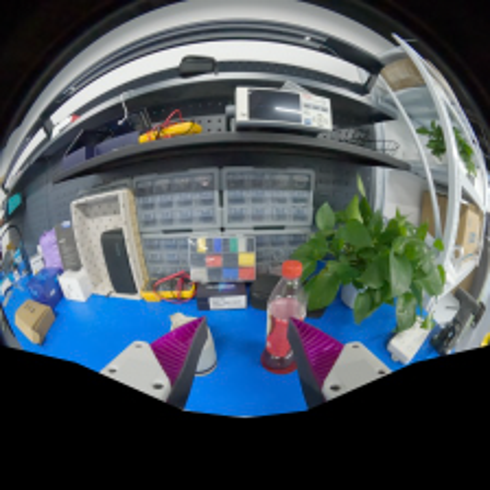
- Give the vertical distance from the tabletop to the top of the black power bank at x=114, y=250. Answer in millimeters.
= 229
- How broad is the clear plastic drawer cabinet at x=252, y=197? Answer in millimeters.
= 167
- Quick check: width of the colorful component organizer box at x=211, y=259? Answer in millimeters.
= 130
